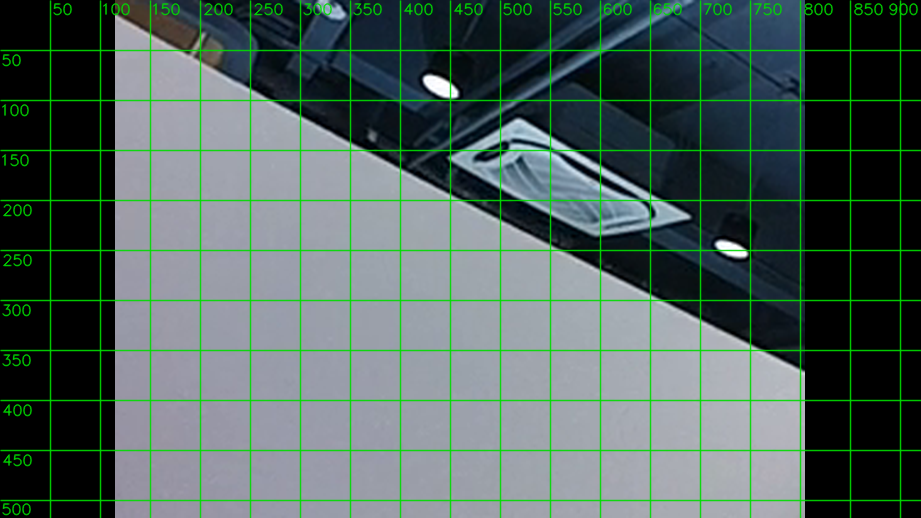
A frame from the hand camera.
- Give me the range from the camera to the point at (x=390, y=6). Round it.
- Approximately 3.9 m.
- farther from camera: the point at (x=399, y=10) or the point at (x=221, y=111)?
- The point at (x=399, y=10) is further.
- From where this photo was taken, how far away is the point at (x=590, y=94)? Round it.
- It's about 4.3 m away.
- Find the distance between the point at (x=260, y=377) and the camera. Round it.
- Depth: 0.7 m.
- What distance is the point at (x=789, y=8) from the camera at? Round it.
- Around 3.2 m.
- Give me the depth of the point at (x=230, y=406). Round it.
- About 0.6 m.
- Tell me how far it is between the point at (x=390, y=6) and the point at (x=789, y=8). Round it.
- Around 1.9 m, point to point.
